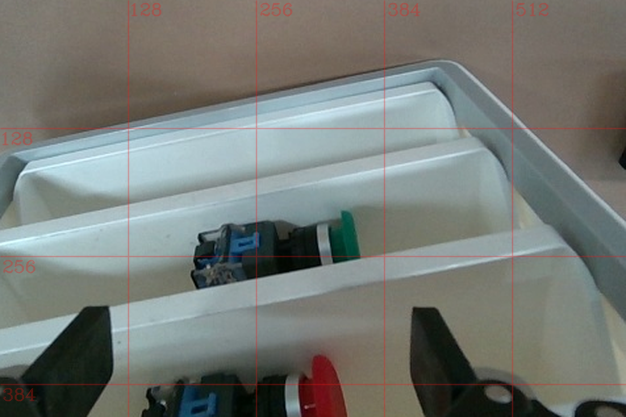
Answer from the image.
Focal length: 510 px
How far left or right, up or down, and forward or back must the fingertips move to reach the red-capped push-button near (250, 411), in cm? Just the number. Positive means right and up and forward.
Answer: (-0.6, -4.1, +2.4)
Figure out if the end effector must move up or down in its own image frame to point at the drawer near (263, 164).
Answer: up
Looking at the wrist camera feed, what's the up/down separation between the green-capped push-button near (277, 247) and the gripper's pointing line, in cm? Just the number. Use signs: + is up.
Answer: +0.7
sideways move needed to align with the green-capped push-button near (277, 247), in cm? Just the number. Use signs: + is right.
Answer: +0.2
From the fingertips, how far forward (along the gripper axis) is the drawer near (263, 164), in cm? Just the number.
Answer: 15.2
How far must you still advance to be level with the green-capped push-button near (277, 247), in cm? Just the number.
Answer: 7.7
